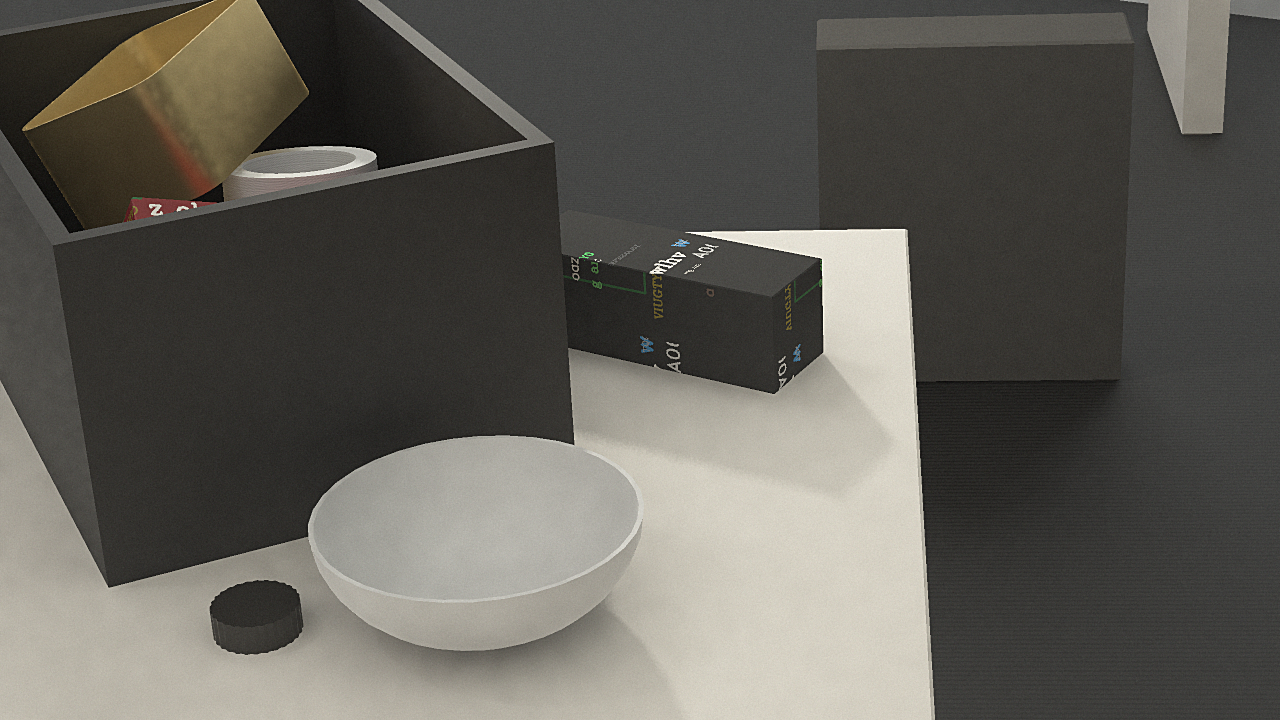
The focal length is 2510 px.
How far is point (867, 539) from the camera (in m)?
1.487
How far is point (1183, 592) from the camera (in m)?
2.944
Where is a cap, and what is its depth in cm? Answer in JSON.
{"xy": [256, 617], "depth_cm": 140.6}
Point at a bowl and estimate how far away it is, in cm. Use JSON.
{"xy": [477, 539], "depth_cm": 148.7}
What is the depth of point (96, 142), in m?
1.616
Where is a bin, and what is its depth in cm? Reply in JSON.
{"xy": [168, 111], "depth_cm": 159.4}
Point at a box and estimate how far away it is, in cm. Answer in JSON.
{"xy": [690, 302], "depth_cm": 166.8}
